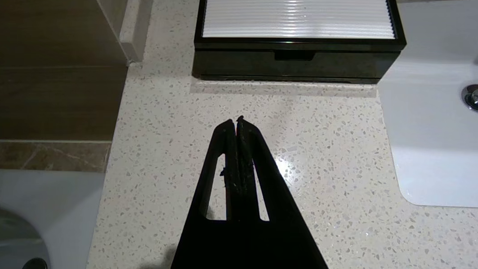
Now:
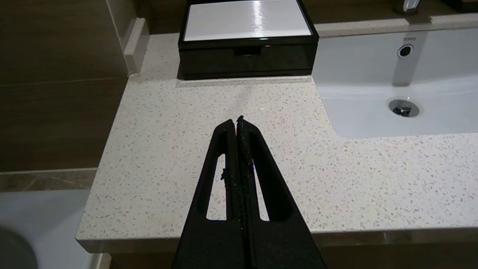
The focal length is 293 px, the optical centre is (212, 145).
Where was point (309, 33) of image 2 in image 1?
[391, 34]
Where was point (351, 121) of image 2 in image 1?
[409, 117]
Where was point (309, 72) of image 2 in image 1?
[376, 81]
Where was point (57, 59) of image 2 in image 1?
[31, 45]
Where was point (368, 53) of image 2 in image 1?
[457, 25]
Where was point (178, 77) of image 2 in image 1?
[193, 73]
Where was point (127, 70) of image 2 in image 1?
[125, 59]
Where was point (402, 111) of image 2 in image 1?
[476, 102]
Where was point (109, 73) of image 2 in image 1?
[102, 62]
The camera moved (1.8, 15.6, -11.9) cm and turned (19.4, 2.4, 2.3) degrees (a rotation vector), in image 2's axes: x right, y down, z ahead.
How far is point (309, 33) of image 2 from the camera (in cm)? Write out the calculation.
In image 1: (391, 34)
Lens distortion: small
With the camera's turn undone = (391, 34) rotated by (-19.4, -2.4, -2.3) degrees = (361, 133)
Shift in y = 133 − 33 = 100 px
Pixels from centre = 133 − 145 = -12 px
Depth = (focal length × move down − pixels from centre × move ahead) / shift = (293 × 15.6 − (-12) × (-11.9)) / 100 = (4570.8 − 142.8) / 100 = 4428 / 100 = 44.3 cm
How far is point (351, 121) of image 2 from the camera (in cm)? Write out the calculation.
In image 1: (409, 117)
Lens distortion: small
With the camera's turn undone = (409, 117) rotated by (-19.4, -2.4, -2.3) degrees = (396, 209)
Shift in y = 209 − 121 = 88 px
Pixels from centre = 209 − 145 = 64 px
Depth = (focal length × move down − pixels from centre × move ahead) / shift = (293 × 15.6 − 64 × (-11.9)) / 88 = (4570.8 − (-761.6)) / 88 = 5332.4 / 88 = 60.6 cm
